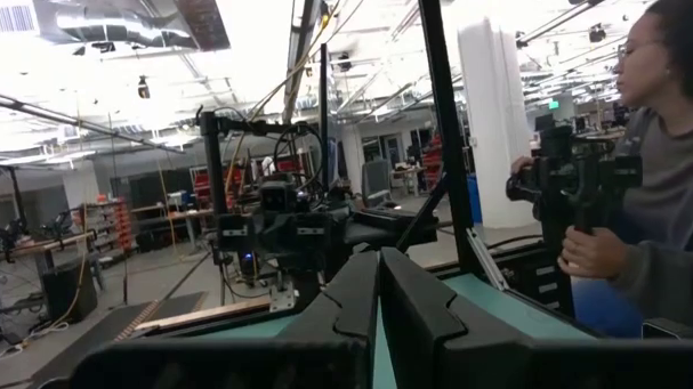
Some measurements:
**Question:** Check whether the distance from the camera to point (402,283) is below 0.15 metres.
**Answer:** yep

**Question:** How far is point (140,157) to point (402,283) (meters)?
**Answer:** about 4.9 metres

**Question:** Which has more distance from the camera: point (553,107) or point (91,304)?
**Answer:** point (553,107)

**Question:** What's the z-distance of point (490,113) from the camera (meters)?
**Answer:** about 3.1 metres

